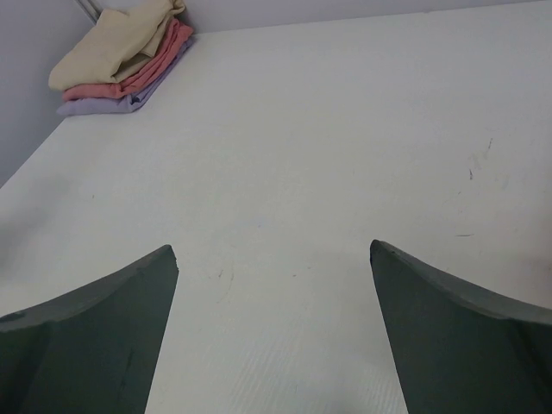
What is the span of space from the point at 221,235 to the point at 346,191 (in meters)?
0.15

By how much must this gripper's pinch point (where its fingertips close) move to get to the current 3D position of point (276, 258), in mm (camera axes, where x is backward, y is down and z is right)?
(-205, 31, 1)

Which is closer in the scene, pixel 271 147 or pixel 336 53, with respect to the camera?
pixel 271 147

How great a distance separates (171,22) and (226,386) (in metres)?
0.66

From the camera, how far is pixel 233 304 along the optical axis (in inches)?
13.46

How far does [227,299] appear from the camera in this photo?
13.68 inches

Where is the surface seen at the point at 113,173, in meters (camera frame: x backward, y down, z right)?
(-0.558, -0.063, -0.273)

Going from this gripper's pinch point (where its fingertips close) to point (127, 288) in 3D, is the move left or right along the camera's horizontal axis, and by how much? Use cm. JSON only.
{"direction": "left", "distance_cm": 4.3}

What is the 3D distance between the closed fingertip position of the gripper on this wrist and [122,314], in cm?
7.0

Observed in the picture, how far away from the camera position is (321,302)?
311 millimetres

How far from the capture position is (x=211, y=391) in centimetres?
30.2

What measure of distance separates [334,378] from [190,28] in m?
0.70

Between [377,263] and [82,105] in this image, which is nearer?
[377,263]

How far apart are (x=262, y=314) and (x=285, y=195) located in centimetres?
14.1

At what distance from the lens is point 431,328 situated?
3.64 inches

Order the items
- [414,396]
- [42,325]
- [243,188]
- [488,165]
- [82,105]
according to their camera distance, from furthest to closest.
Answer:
1. [82,105]
2. [243,188]
3. [488,165]
4. [414,396]
5. [42,325]

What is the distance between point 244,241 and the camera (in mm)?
382

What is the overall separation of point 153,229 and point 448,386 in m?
0.42

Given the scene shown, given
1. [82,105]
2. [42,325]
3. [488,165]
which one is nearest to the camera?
[42,325]

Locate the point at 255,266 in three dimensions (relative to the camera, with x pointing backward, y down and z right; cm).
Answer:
(-35.8, 5.9, -2.3)

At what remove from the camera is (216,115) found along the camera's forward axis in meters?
0.54

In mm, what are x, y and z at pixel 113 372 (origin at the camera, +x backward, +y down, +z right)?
(-91, 44, -45)

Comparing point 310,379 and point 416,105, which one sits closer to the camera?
point 310,379

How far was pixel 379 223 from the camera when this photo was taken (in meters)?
0.33

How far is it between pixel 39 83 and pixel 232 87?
50.2 cm

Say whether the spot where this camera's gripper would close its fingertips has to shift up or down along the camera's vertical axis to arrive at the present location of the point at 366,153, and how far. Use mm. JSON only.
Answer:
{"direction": "up", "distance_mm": 84}

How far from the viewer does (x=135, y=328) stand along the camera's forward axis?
10.5 centimetres
